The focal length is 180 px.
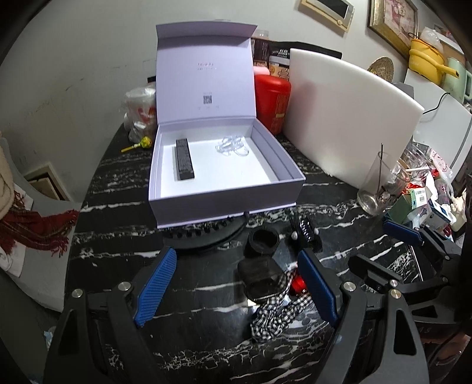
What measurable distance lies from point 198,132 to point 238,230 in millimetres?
250

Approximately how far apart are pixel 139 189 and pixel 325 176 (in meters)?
0.376

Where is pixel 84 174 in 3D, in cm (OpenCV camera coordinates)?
(-65.4, -10.9, 57.8)

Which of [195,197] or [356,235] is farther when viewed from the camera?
[356,235]

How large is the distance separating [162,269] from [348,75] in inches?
15.45

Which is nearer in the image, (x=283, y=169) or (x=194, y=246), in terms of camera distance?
(x=194, y=246)

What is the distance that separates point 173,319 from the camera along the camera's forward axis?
6.44 inches

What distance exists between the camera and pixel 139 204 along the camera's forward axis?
269 mm

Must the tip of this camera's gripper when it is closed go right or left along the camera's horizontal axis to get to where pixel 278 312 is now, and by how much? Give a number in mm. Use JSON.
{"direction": "right", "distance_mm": 46}

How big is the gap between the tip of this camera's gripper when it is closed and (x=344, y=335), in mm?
98

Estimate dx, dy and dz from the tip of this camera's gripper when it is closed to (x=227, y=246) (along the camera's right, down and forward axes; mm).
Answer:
(-10, 27, 106)

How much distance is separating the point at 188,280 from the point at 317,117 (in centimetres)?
38.4

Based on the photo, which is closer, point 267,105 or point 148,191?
point 148,191

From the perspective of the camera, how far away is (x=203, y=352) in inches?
5.57

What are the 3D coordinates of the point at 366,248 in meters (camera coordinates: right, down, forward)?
(0.225, 0.084, 0.243)

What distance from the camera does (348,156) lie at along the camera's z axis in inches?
12.55

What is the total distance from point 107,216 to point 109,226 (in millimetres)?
20

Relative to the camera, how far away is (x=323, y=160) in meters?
0.367

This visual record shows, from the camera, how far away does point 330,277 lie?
0.075 m

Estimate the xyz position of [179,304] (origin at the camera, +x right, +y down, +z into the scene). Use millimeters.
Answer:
(-64, 121, 177)

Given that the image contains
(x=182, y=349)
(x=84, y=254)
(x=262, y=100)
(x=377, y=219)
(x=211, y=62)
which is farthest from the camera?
(x=262, y=100)

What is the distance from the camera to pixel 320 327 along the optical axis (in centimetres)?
16.3

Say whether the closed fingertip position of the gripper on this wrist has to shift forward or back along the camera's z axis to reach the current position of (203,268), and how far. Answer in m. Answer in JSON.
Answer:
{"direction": "forward", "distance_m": 0.081}

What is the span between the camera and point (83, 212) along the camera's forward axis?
240 millimetres

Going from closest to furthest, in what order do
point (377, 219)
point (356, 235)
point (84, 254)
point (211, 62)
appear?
point (84, 254) < point (356, 235) < point (377, 219) < point (211, 62)

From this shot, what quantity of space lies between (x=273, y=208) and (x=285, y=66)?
0.405 m

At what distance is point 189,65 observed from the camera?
308 millimetres
